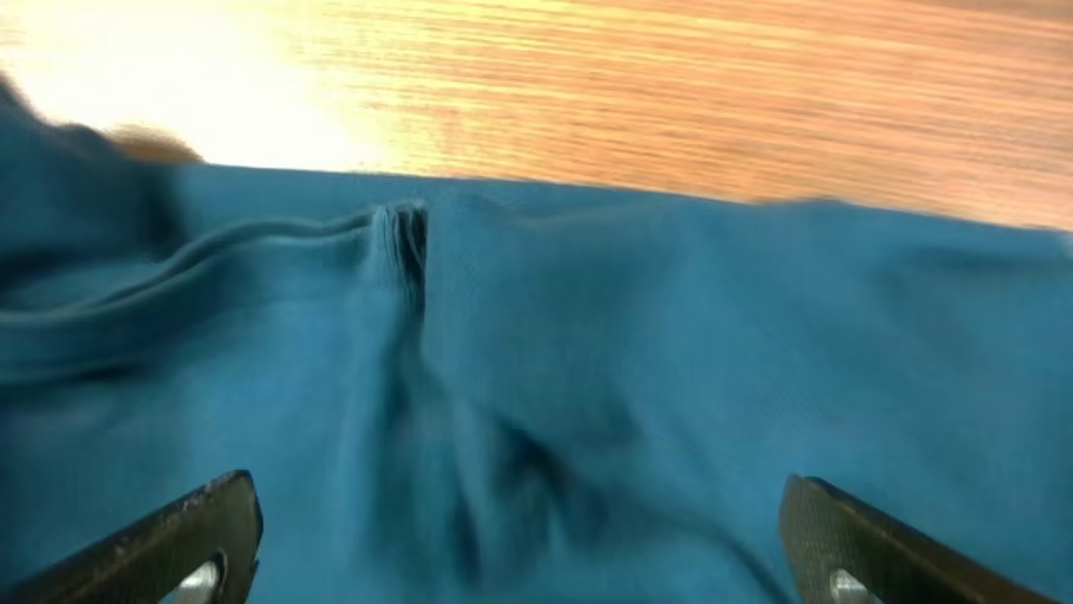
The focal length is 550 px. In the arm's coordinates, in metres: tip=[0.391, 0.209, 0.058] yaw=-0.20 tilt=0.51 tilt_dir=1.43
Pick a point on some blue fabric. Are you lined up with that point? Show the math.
Blue fabric: pixel (520, 374)
Spot straight below the gripper: (539, 439)
Gap right in the picture ≈ -0.005 m
Gap up in the picture ≈ 0.018 m
Picture right, in the arm's axes = (cos(yaw), sin(yaw)) = (cos(-0.20), sin(-0.20)) = (0.980, -0.199)
Picture up, in the arm's axes = (-sin(yaw), cos(yaw)) = (0.199, 0.980)
Move = gap right × picture right + gap up × picture up = -0.005 × (0.980, -0.199) + 0.018 × (0.199, 0.980) = (-0.001, 0.019) m
Goal = tip + move = (0.391, 0.209) + (-0.001, 0.019) = (0.390, 0.228) m
Distance to move = √((-0.001)² + 0.019²) = 0.019 m
Lined up (within 0.02 m)? 0.019 < 0.02, so yes
